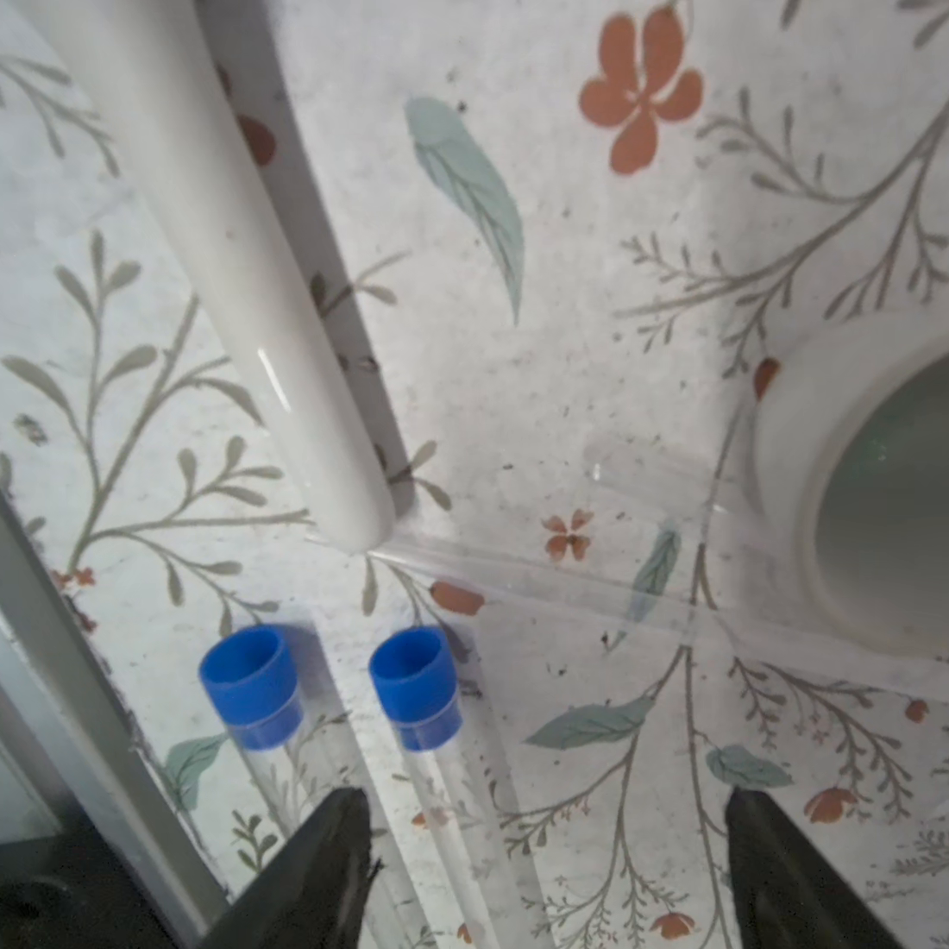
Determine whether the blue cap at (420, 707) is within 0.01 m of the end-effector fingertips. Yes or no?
No
